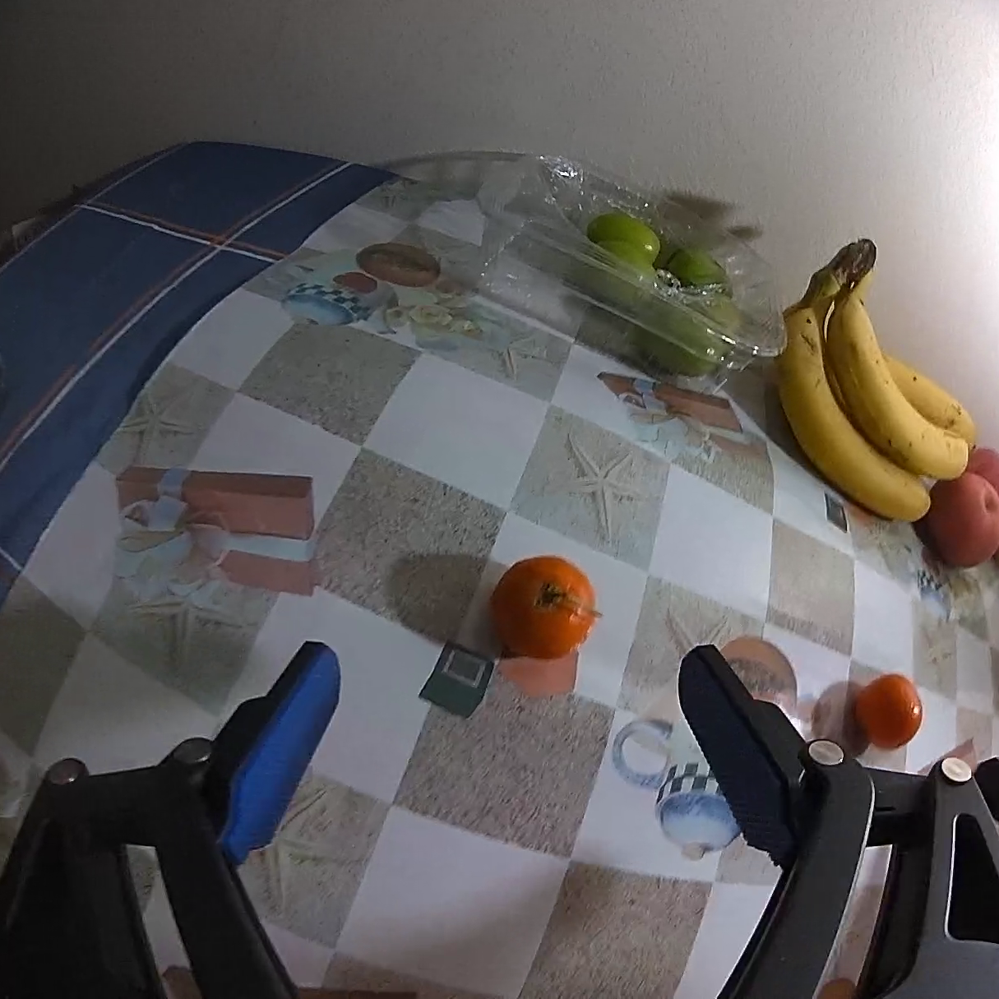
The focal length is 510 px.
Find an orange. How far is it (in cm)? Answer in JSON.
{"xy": [544, 614], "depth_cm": 16.2}
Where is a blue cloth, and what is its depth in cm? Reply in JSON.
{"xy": [110, 251], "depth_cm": 23.5}
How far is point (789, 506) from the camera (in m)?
0.252
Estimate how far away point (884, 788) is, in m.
0.055
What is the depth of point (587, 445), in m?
0.234
